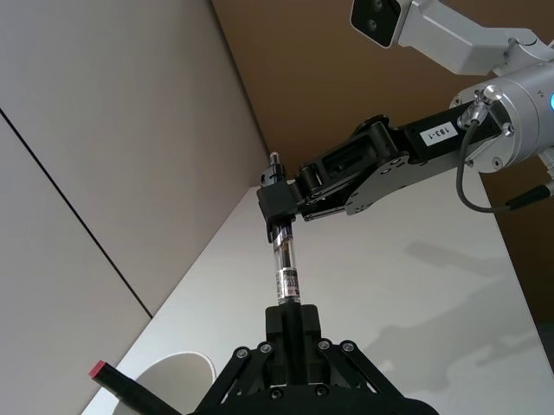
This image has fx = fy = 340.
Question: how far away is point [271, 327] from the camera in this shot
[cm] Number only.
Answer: 16.0

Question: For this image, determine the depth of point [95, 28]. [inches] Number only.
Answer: 20.6

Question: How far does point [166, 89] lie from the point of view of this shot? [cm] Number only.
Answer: 64.9

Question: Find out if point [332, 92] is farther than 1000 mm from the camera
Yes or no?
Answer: no

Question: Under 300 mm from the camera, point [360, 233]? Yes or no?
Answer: no

